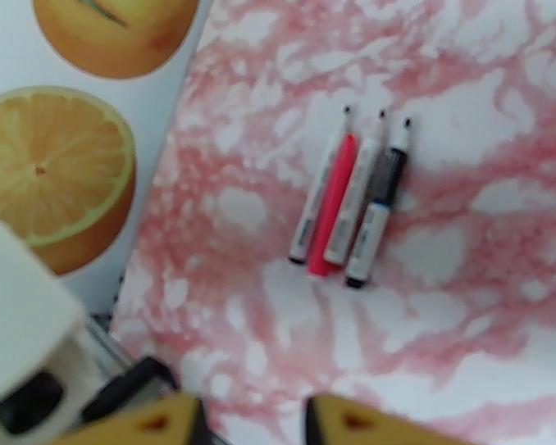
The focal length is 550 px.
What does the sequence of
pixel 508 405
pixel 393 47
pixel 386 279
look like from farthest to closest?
pixel 393 47
pixel 386 279
pixel 508 405

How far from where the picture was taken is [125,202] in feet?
2.57

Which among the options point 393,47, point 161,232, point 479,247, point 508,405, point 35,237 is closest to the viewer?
point 508,405

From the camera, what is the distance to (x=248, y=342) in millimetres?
489

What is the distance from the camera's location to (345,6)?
494mm

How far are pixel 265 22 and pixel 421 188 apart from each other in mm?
314

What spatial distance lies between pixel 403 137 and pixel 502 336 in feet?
0.57

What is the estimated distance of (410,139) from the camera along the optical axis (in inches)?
15.86

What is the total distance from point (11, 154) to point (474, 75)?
0.58m

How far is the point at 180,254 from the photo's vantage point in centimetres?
61.0

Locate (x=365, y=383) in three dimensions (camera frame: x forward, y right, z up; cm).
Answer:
(38.3, 6.3, -11.8)

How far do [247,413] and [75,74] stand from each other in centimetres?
50.8

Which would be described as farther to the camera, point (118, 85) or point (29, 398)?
point (118, 85)

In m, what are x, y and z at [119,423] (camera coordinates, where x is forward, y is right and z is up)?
(0.080, -0.025, -0.033)

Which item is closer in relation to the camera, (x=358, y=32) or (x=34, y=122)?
(x=358, y=32)

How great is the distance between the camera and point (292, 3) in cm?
56.4

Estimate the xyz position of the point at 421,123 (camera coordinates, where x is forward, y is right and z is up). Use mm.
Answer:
(399, 109, 73)

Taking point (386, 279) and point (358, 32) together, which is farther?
point (358, 32)

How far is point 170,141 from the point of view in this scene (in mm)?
695

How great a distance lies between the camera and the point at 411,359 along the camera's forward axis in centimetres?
35.8

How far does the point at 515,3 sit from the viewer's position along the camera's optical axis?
348mm

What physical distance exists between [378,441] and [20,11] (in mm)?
733

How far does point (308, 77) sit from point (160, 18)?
14.07 inches
